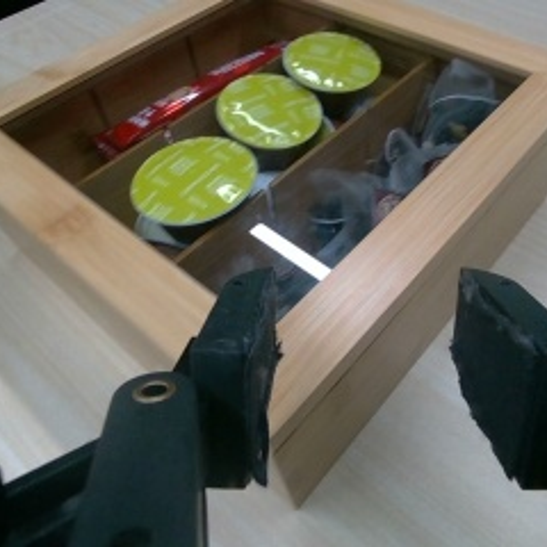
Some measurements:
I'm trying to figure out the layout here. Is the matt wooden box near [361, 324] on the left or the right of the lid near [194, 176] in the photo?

right

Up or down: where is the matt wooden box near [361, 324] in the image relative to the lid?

down

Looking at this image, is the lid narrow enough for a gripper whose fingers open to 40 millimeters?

Nope.

